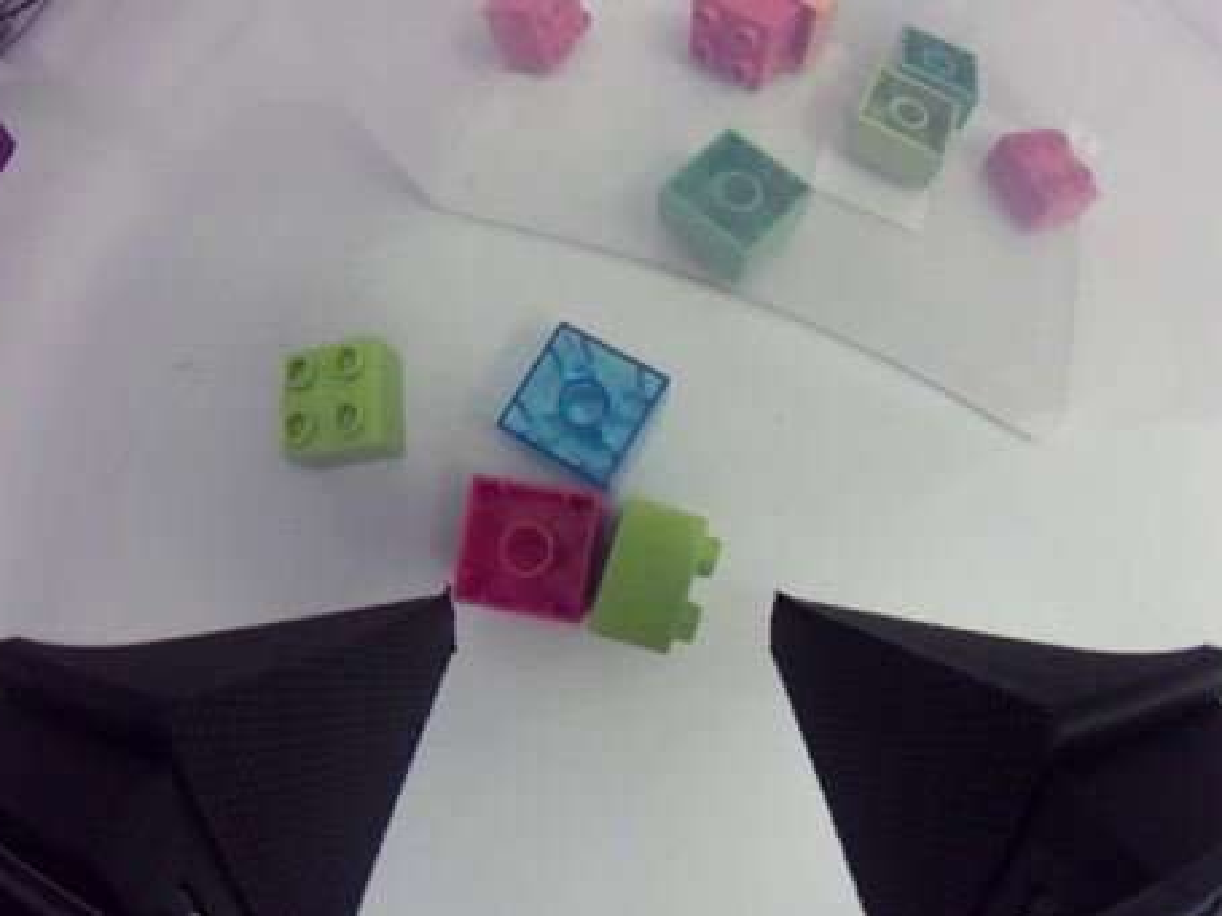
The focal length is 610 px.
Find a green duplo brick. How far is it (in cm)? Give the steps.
Location: (664, 549)
Opposite edges: (637, 643), (676, 512)
Apparent size = sqrt((676 - 637)^2 + (643 - 512)^2) = 137 px
Real size: about 3.0 cm
Depth = focal length * real size / apparent size = 610 * 3.0 / 137 = 13.4 cm
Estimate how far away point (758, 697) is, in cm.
15.4
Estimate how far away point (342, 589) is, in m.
0.164
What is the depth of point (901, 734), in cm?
6.4
